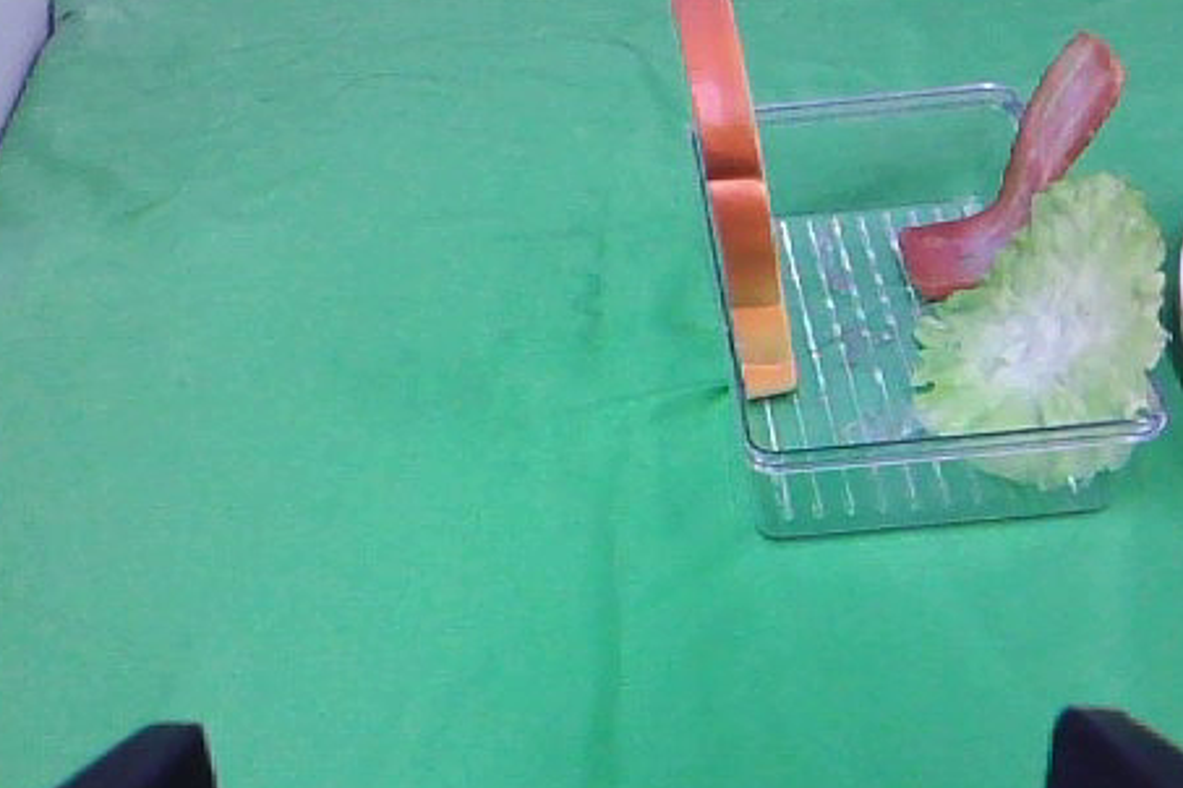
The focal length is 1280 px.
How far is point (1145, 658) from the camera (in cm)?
40.6
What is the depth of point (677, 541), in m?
0.445
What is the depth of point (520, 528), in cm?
45.2
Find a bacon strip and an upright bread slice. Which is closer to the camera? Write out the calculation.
Bacon strip: at (1022, 160), depth ≈ 49.9 cm
Upright bread slice: at (729, 186), depth ≈ 41.8 cm
Compare the depths: 41.8 < 49.9
Answer: upright bread slice
